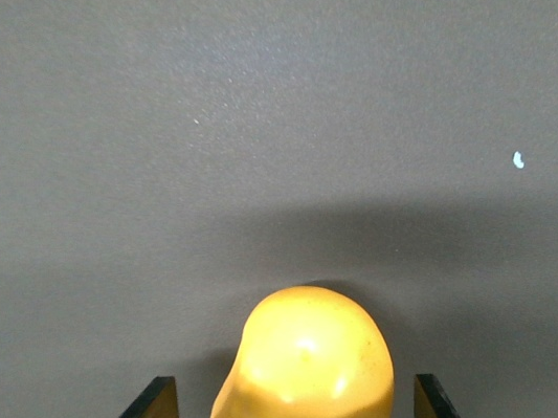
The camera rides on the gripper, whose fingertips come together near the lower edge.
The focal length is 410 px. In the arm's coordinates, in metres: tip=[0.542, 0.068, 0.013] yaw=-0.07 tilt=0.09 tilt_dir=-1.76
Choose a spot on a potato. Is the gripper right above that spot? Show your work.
Potato: at (304, 395)
Where the gripper would land: (297, 402)
Gap right in the image ≈ 0.005 m
Gap up in the image ≈ 0.020 m
Image right, in the arm's axes = (cos(yaw), sin(yaw)) = (cos(-0.07), sin(-0.07)) = (0.998, -0.070)
Image up, in the arm's axes = (-sin(yaw), cos(yaw)) = (0.070, 0.998)
Move = gap right × image right + gap up × image up = 0.005 × (0.998, -0.070) + 0.020 × (0.070, 0.998) = (0.006, 0.020) m
New position = tip + move = (0.542, 0.068) + (0.006, 0.020) = (0.548, 0.088) m
Length of the move = √(0.006² + 0.020²) = 0.021 m
Lined up (within 0.02 m)? 0.021 ≥ 0.02, so no
